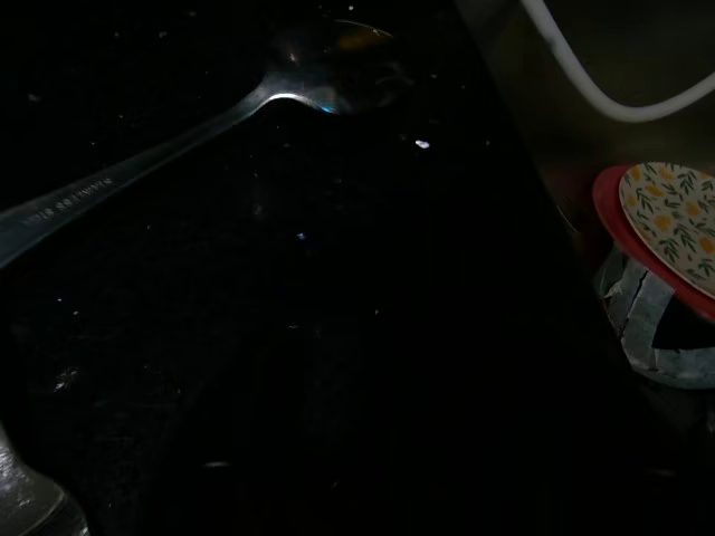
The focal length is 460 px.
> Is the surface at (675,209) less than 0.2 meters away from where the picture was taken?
nope
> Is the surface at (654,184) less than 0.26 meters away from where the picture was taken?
nope
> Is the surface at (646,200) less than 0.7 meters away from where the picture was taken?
yep
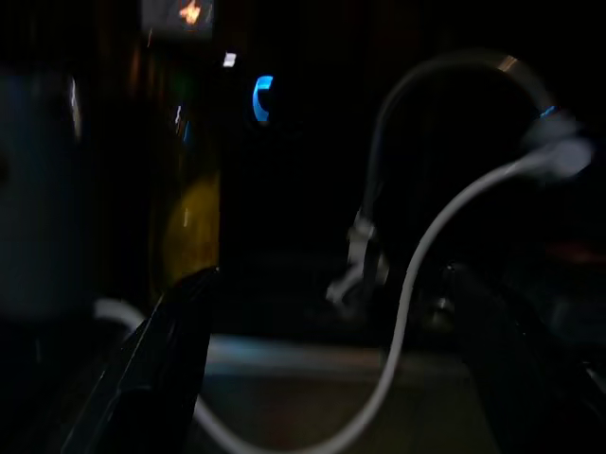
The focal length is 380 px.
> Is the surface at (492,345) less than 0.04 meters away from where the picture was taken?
nope
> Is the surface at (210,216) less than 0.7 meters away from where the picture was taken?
yep
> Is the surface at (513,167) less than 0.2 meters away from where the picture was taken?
nope
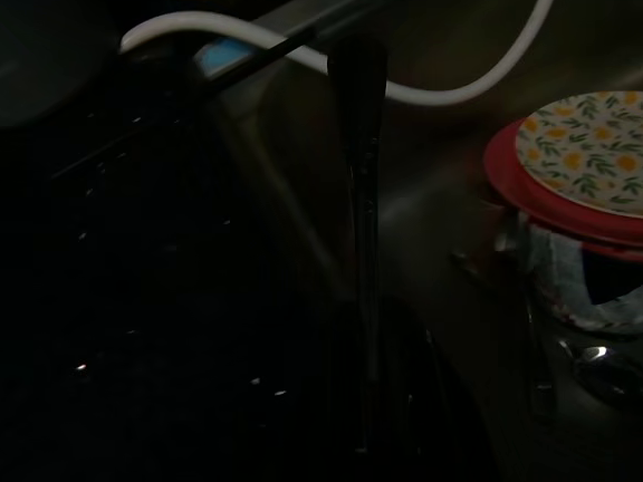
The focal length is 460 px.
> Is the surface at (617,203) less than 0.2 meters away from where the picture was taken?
nope
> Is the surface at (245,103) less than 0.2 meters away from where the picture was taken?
nope
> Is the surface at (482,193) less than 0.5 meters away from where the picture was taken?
yep
